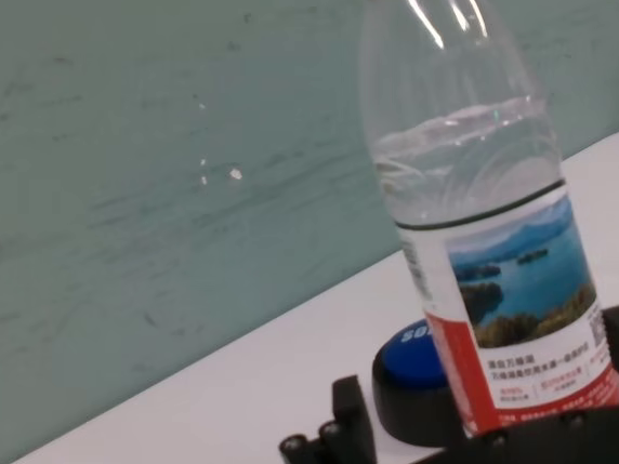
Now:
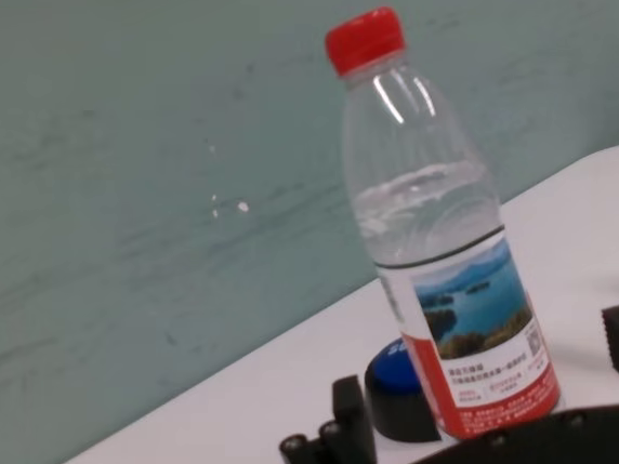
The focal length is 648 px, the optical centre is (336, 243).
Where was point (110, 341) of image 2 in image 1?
[82, 320]
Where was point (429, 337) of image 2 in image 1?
[464, 319]
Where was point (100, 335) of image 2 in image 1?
[70, 314]
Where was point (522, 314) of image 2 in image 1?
[585, 292]
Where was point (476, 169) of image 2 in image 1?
[534, 102]
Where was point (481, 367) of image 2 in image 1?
[531, 358]
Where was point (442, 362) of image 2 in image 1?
[479, 352]
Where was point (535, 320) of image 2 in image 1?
[598, 302]
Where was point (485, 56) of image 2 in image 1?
[508, 19]
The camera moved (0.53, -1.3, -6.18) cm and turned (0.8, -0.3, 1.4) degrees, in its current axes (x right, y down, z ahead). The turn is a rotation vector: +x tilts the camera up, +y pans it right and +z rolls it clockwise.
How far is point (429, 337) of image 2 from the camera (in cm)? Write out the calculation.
In image 1: (464, 319)
Lens distortion: small
With the camera's turn undone = (464, 319) rotated by (-0.8, 0.3, -1.4) degrees = (470, 325)
Disparity in x = 470 - 429 = 41 px
Pixels from centre = 470 - 336 = 134 px
Depth = (focal length * move right - pixels from centre * move ahead) / disparity = (648 * 0.53 - 134 * (-6.18)) / 41 = (343.44 - (-828.12)) / 41 = 1171.56 / 41 = 28.6 cm
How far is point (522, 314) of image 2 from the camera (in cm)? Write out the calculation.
In image 1: (585, 292)
Lens distortion: small
With the camera's turn undone = (585, 292) rotated by (-0.8, 0.3, -1.4) degrees = (590, 295)
Disparity in x = 590 - 522 = 68 px
Pixels from centre = 590 - 336 = 254 px
Depth = (focal length * move right - pixels from centre * move ahead) / disparity = (648 * 0.53 - 254 * (-6.18)) / 68 = (343.44 - (-1569.72)) / 68 = 1913.16 / 68 = 28.1 cm
